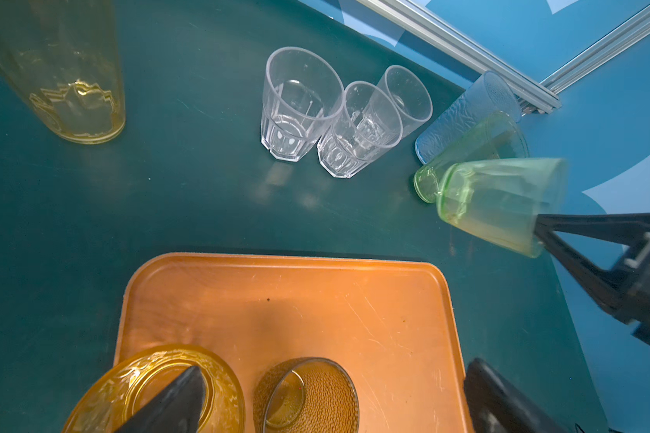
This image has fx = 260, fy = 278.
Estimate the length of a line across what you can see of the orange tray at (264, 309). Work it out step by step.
True span ≈ 37.9 cm
Opposite edges: (118, 339), (460, 351)
Span in the image = sqrt((460 - 118)^2 + (351 - 339)^2) = 342 px
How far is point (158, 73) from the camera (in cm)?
28.3
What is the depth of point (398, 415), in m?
0.292
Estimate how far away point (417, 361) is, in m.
0.326
